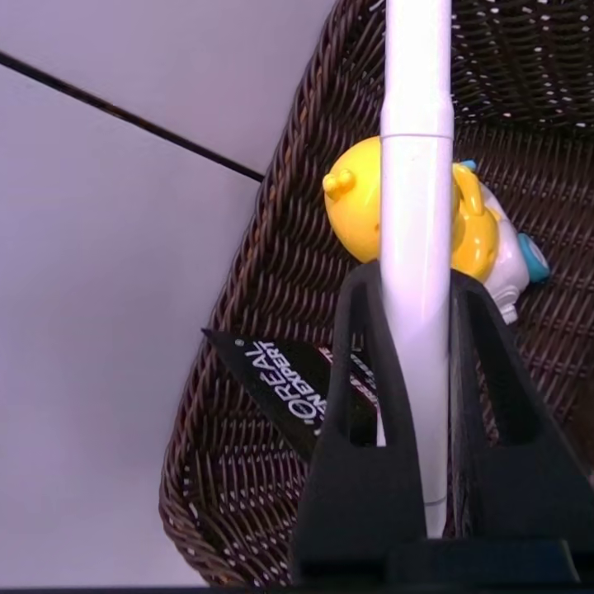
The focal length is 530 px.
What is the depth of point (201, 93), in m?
0.24
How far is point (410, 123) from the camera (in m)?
0.14
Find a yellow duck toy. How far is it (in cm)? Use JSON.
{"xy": [353, 198], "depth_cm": 19.7}
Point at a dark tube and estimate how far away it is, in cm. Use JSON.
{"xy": [279, 384], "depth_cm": 19.9}
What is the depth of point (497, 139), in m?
0.31
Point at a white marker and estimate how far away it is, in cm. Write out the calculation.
Position in the image: (414, 206)
Edges: (380, 268), (449, 269)
Size in pixels = sqrt((449 - 380)**2 + (269 - 268)**2) = 69 px
Actual size ~ 1.9 cm
Distance from the camera = focal length * actual size / size in pixels = 530 * 1.9 / 69 = 14.6 cm
